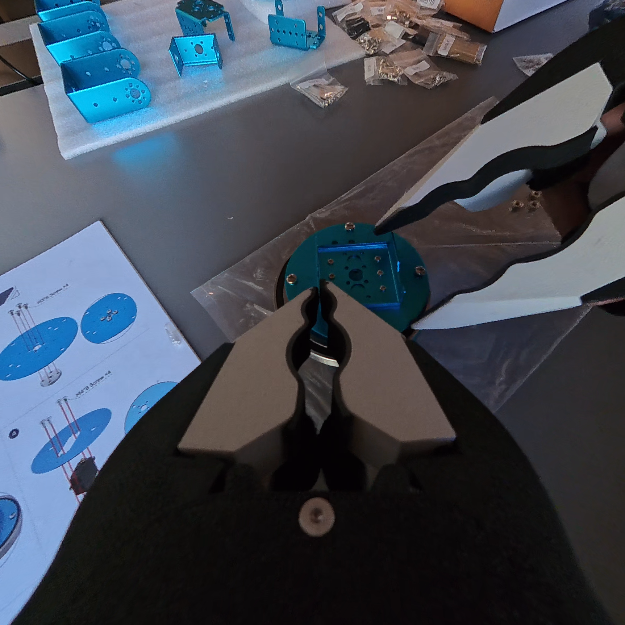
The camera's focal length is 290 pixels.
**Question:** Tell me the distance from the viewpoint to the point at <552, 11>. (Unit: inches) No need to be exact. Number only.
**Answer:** 13

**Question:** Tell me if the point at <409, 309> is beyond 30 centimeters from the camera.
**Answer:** No.

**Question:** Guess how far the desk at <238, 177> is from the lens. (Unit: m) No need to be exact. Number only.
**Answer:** 0.25

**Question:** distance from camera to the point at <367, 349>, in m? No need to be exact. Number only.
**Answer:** 0.09

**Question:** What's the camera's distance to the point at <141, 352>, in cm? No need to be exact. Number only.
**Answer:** 19

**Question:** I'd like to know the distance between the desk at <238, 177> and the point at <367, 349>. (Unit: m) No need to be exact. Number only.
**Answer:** 0.21

